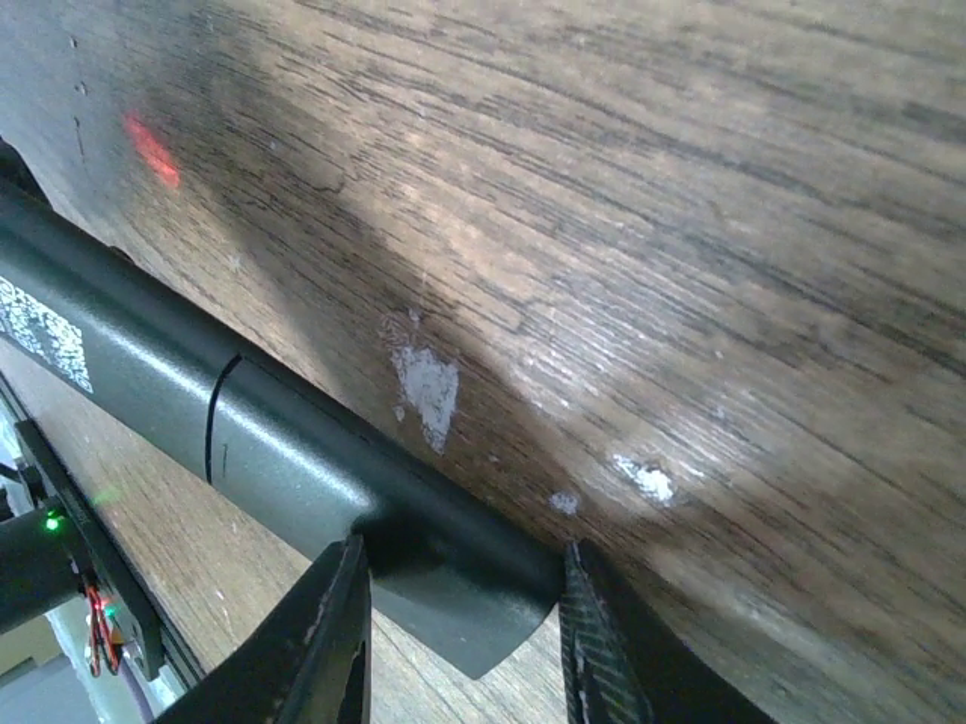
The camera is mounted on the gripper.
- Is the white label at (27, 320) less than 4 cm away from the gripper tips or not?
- no
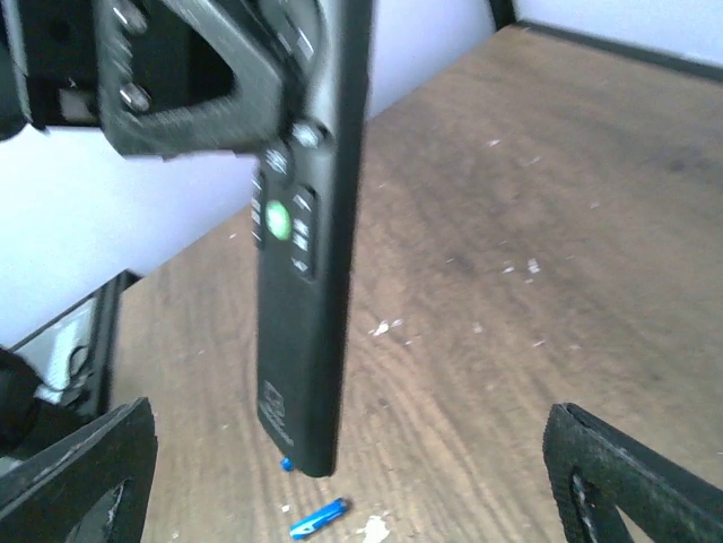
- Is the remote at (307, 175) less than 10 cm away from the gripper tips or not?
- yes
